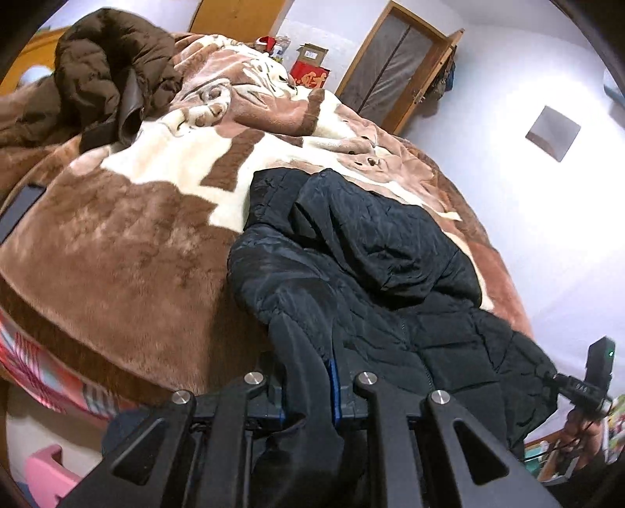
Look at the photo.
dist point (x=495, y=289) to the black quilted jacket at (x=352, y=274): 22.6 in
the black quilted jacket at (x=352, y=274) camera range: 10.1 in
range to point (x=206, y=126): 20.8 in
